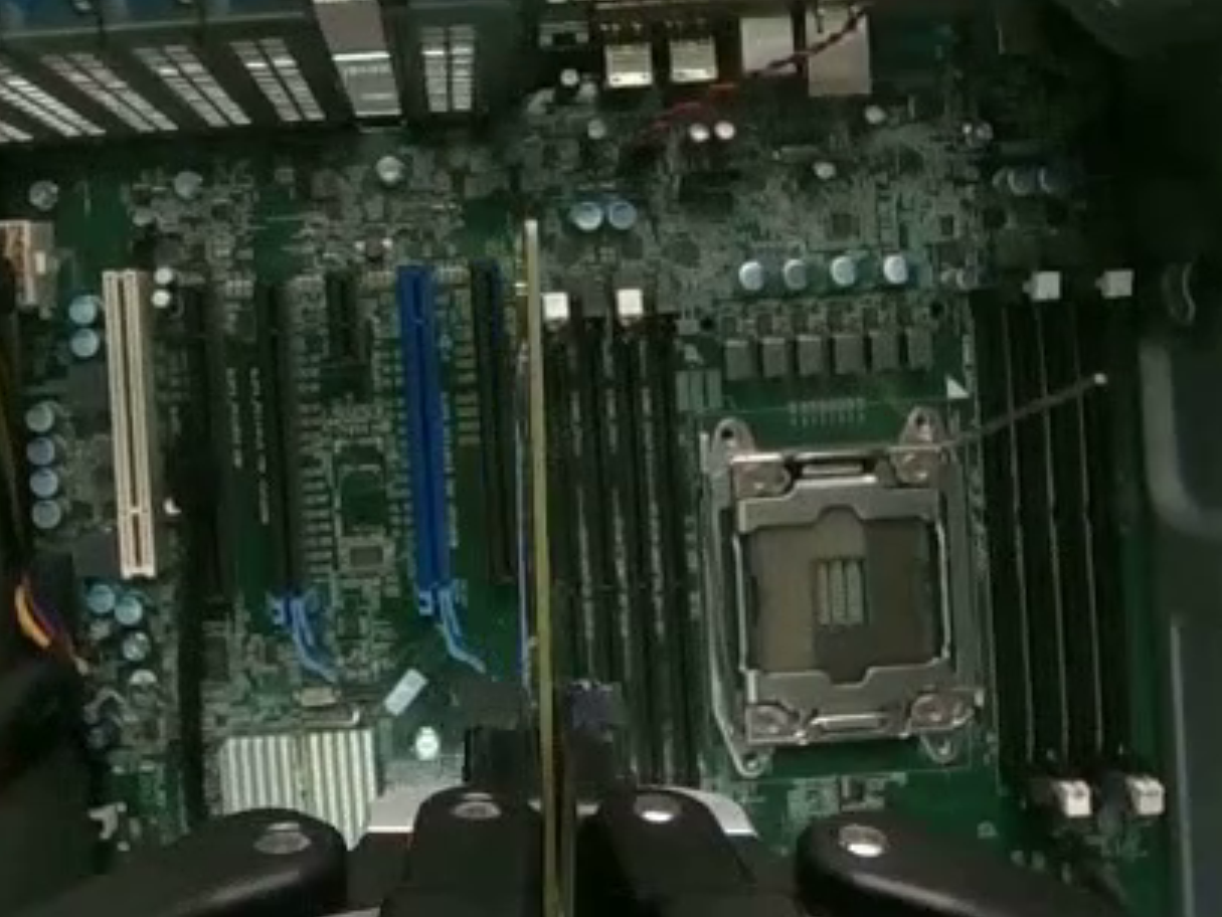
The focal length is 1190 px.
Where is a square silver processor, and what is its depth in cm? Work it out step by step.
Location: (840, 616)
Opposite edges: (831, 451), (846, 737)
Apparent size = sqrt((846 - 831)^2 + (737 - 451)^2) = 286 px
True size ≈ 8.2 cm
Distance from the camera = focal length * true size / apparent size = 1190 * 8.2 / 286 = 34.1 cm
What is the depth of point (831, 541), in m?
0.34
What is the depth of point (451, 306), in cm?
34.5
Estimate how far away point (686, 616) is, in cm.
34.2
